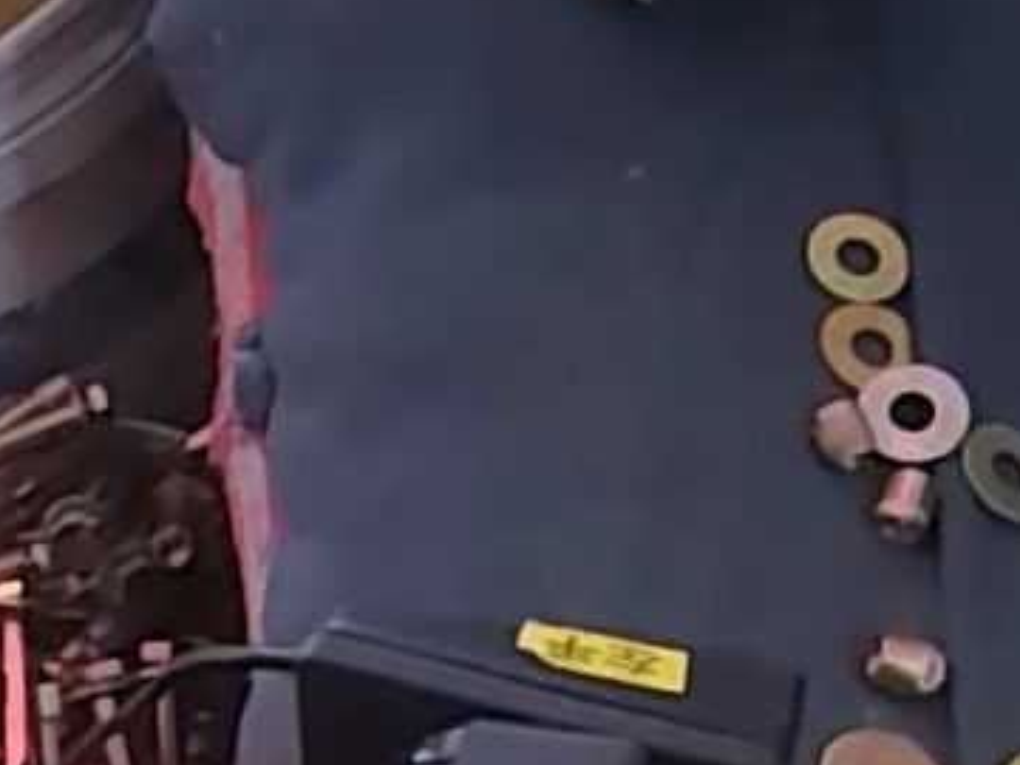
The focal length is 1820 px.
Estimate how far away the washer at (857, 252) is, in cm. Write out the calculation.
Edges: (804, 258), (910, 258)
Actual size: about 2.5 cm
Size in the image = 910 - 804 = 106 px
Distance = focal length * actual size / size in the image = 1820 * 2.5 / 106 = 42.9 cm
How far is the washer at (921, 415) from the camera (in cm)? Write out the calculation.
Edges: (858, 410), (971, 410)
Actual size: about 2.6 cm
Size in the image = 971 - 858 = 113 px
Distance = focal length * actual size / size in the image = 1820 * 2.6 / 113 = 41.9 cm
